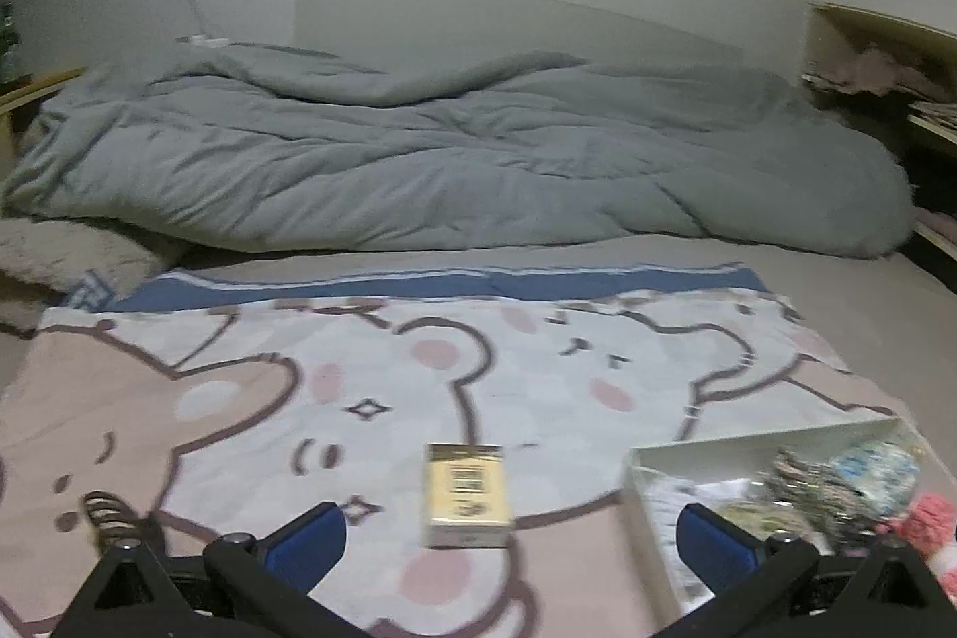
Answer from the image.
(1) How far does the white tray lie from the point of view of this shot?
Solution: 36.8 centimeters
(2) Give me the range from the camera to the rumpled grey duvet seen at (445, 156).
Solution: 69.0 centimeters
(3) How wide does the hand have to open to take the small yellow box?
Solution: 5.5 centimeters
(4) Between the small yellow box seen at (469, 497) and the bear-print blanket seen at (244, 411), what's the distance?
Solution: 21.6 centimeters
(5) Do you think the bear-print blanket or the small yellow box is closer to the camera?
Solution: the small yellow box
